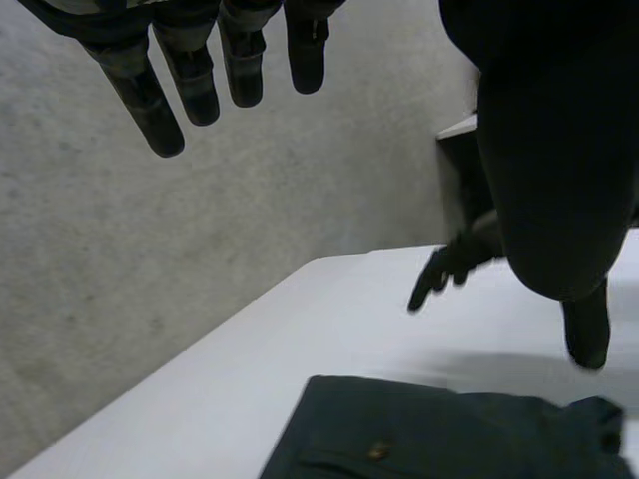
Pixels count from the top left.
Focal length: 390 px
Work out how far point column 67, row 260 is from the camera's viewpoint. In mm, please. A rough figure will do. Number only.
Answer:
601
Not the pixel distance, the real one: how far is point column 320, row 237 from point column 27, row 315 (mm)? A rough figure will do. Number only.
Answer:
672
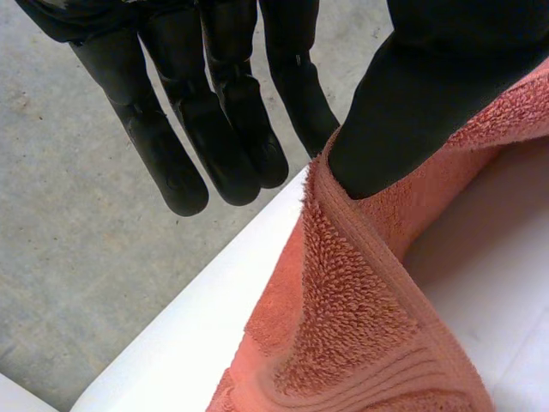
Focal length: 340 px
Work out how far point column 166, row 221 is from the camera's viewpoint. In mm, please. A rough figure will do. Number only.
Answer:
626
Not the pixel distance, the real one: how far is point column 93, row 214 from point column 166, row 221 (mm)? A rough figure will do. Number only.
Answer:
123
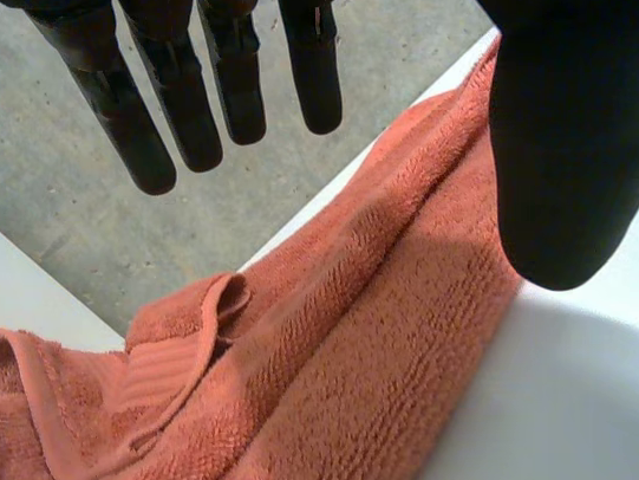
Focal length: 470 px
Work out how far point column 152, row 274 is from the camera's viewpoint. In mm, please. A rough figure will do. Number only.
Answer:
450
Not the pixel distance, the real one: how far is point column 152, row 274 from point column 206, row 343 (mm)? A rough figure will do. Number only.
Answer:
270
